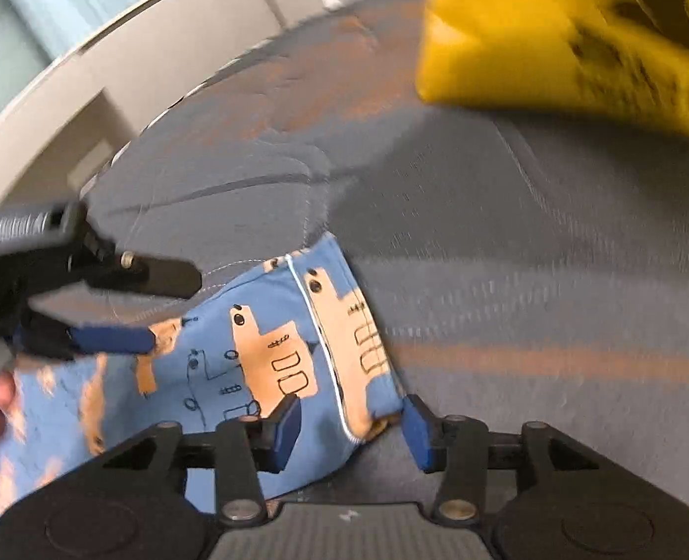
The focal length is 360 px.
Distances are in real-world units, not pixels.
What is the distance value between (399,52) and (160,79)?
103.3cm

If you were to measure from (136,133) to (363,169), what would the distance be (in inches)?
46.23

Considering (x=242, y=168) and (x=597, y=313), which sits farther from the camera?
(x=242, y=168)

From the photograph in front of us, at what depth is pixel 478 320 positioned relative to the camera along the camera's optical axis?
19.6 centimetres

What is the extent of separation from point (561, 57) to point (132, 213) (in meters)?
0.532

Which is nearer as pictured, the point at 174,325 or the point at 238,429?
the point at 238,429

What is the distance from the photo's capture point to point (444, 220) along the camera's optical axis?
248 millimetres

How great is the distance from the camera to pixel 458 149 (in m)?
0.287

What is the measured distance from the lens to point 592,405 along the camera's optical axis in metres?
0.145

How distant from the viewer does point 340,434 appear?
177 millimetres

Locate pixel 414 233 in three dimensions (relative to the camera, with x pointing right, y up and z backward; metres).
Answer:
(0.048, 0.033, -0.249)

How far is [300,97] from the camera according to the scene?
0.468 m

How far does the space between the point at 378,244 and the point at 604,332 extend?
0.158m

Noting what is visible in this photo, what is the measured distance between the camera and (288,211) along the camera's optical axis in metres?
0.313

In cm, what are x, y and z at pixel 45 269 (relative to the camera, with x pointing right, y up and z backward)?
(-11.8, 0.7, -11.0)

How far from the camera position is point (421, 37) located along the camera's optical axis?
484 mm

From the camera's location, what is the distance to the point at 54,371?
0.296m

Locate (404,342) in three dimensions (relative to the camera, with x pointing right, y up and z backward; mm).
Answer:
(34, -35, -205)

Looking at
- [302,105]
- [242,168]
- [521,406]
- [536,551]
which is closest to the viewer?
[536,551]

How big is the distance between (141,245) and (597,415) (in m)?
0.455

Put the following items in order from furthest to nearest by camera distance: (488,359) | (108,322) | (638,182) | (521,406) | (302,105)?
1. (302,105)
2. (108,322)
3. (638,182)
4. (488,359)
5. (521,406)

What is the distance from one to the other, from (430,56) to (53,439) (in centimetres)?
52.6

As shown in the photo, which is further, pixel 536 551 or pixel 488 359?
pixel 488 359
